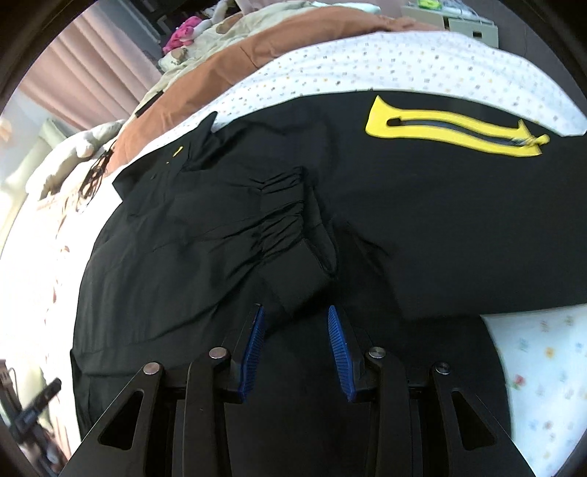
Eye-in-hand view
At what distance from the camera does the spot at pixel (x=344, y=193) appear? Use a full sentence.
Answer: The distance from the camera to the spot at pixel (x=344, y=193) is 0.161 m.
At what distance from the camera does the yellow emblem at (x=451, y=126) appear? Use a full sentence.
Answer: The distance from the camera to the yellow emblem at (x=451, y=126) is 0.145 m.
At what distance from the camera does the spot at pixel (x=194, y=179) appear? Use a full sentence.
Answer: The distance from the camera to the spot at pixel (x=194, y=179) is 0.247 m.
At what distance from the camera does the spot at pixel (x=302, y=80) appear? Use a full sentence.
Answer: The distance from the camera to the spot at pixel (x=302, y=80) is 0.276 m.
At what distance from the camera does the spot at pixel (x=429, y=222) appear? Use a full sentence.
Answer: The distance from the camera to the spot at pixel (x=429, y=222) is 0.126 m.
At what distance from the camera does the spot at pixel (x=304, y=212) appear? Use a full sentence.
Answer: The distance from the camera to the spot at pixel (x=304, y=212) is 0.162 m.
